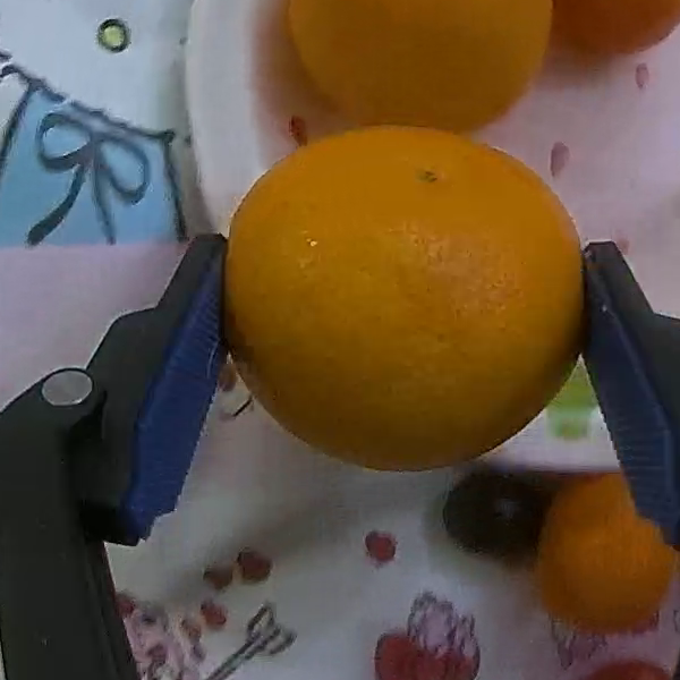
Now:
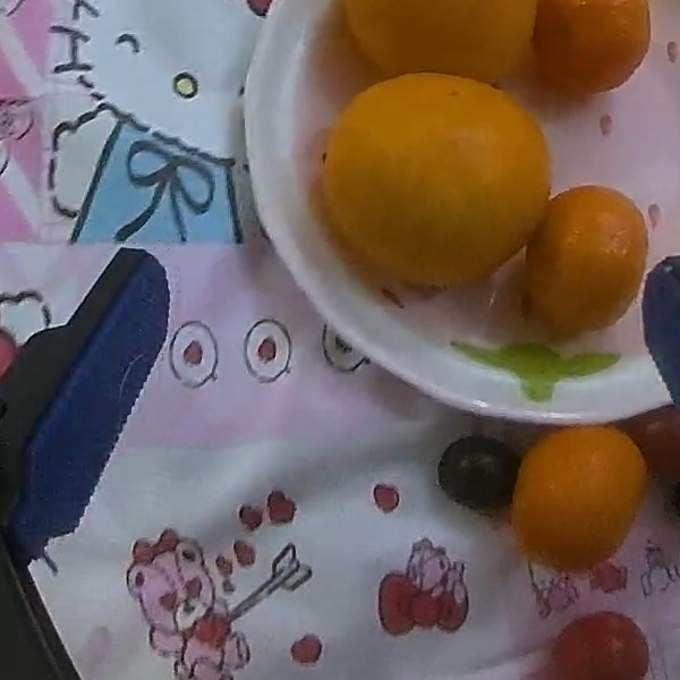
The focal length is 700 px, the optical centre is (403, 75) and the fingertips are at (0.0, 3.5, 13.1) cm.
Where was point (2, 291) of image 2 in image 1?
out of view
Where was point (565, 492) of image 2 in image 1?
[598, 534]
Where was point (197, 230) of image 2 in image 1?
[129, 225]
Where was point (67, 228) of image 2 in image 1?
out of view
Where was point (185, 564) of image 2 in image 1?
[145, 630]
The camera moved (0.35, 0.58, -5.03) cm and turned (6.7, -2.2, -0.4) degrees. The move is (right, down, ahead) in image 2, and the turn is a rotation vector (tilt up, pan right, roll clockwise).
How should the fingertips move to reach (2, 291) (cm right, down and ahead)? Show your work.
Same point in image 1: out of view, so can't triangulate
Depth ≈ 17.2 cm
Right of the camera ≈ -11.6 cm
Down from the camera ≈ 6.3 cm
From the fingertips = (right, down, depth) - fingertips = (-11.6, 6.3, 17.2) - (0.0, 3.5, 13.1) = (-11.6, 2.8, 4.1) cm
Would the fingertips close on that exact spot? no
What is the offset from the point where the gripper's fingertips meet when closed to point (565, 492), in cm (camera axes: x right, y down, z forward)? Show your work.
Same point in image 1: (598, 534)
Lens distortion: too large to triangulate
Depth ≈ 15.4 cm
Right of the camera ≈ 4.2 cm
Down from the camera ≈ 10.8 cm
From the fingertips = (right, down, depth) - fingertips = (4.2, 10.8, 15.4) - (0.0, 3.5, 13.1) = (4.2, 7.3, 2.3) cm
Would the fingertips close on that exact spot? no
